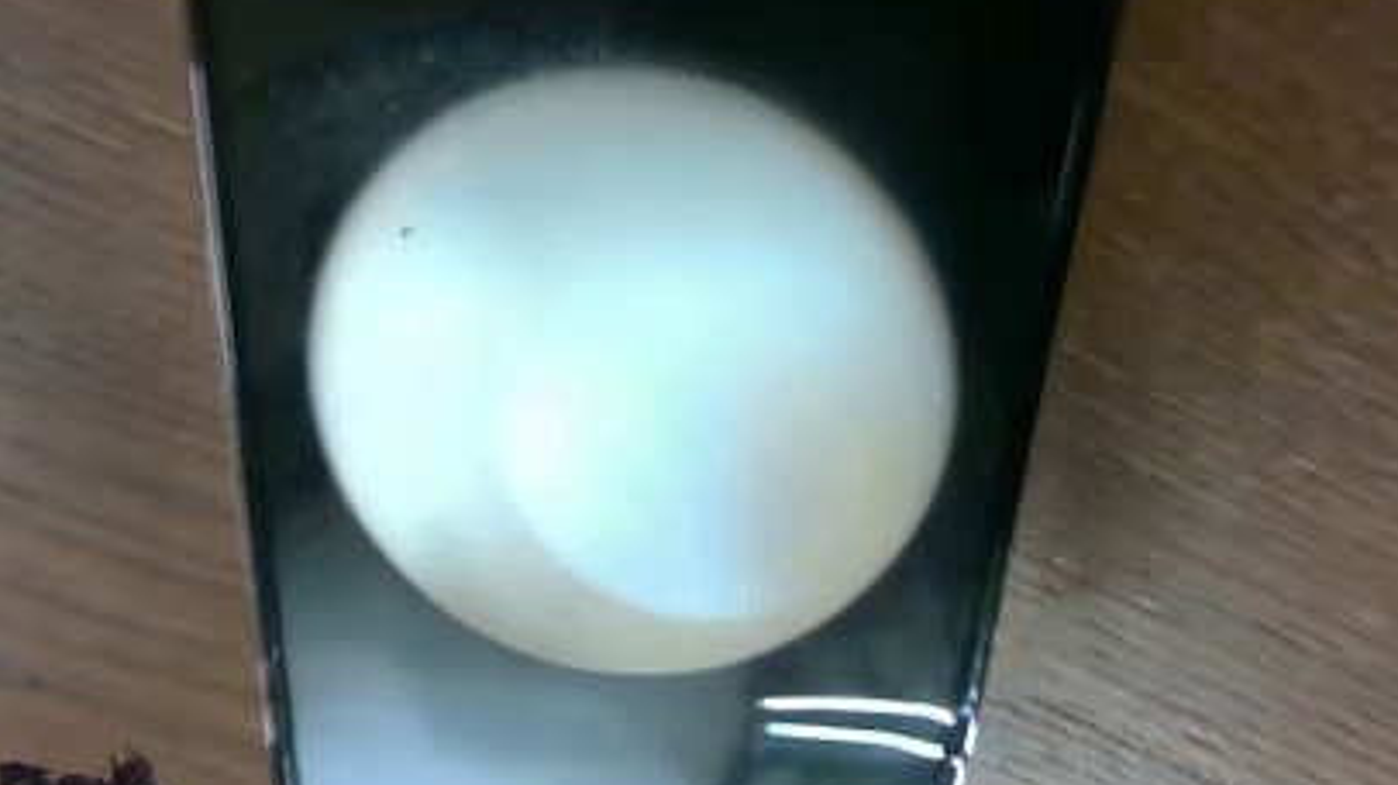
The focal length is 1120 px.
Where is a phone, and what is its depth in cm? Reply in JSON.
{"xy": [652, 94], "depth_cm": 8.9}
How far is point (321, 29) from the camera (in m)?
0.09
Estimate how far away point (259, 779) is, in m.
0.13
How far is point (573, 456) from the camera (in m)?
0.10
